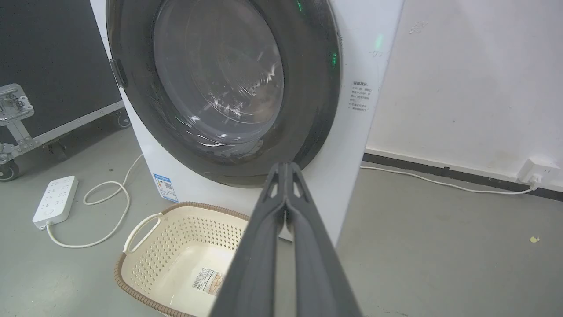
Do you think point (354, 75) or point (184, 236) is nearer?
point (354, 75)

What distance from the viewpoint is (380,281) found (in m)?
0.564

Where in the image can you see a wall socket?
(534, 170)

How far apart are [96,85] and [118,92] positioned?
0.388ft

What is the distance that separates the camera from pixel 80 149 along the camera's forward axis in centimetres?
108.5

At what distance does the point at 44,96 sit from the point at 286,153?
1101mm

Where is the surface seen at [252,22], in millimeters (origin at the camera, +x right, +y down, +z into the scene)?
(-48, -231, 366)

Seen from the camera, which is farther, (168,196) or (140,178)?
(140,178)

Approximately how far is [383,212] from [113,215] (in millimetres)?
943

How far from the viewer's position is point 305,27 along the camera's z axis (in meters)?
0.290

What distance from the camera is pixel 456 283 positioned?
1.815ft

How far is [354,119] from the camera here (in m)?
0.367

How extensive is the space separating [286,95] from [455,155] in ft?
2.804

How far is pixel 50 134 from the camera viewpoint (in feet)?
2.883

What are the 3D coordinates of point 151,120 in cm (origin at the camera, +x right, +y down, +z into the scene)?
(-30.8, -8.6, 51.3)

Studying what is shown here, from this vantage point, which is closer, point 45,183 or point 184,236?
point 184,236

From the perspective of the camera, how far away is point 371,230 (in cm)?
69.7

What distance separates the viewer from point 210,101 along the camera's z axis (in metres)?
0.515
